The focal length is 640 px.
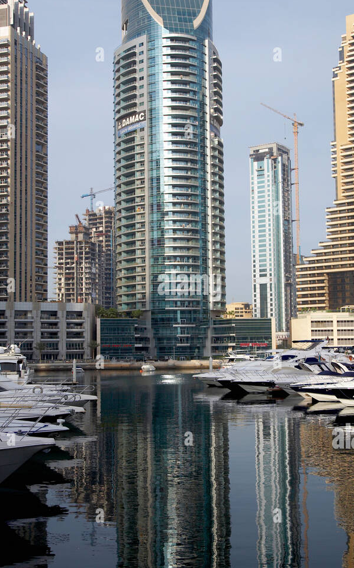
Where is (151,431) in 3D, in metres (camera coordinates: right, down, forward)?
(-1.55, 9.09, 39.19)

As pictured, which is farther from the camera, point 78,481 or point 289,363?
point 289,363

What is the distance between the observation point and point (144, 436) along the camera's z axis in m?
36.9

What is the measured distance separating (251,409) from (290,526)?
33892 mm

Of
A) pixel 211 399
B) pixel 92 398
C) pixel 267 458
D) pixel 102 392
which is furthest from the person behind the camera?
pixel 102 392

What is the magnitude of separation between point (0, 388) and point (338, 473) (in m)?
26.8

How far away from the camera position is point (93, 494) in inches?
879

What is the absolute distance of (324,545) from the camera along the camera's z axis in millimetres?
16027

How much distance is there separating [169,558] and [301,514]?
18.2ft

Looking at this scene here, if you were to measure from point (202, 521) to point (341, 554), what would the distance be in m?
4.63

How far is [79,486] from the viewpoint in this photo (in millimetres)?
23715

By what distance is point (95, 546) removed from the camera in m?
16.4

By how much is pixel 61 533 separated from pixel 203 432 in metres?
20.7

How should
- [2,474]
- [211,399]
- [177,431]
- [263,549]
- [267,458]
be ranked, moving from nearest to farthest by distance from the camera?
[263,549] → [2,474] → [267,458] → [177,431] → [211,399]

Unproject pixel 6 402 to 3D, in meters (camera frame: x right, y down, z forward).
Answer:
(-9.52, 6.68, 35.82)

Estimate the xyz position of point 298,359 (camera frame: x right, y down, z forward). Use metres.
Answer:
(12.68, 7.97, 66.59)

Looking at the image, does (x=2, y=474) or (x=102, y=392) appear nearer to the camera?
(x=2, y=474)

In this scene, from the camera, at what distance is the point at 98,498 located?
71.1 ft

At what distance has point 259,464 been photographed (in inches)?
1080

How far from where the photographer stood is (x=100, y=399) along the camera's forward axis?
2637 inches

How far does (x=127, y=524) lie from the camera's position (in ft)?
60.3

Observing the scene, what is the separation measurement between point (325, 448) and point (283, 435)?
4.90 meters

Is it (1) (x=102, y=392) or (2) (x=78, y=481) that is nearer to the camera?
(2) (x=78, y=481)
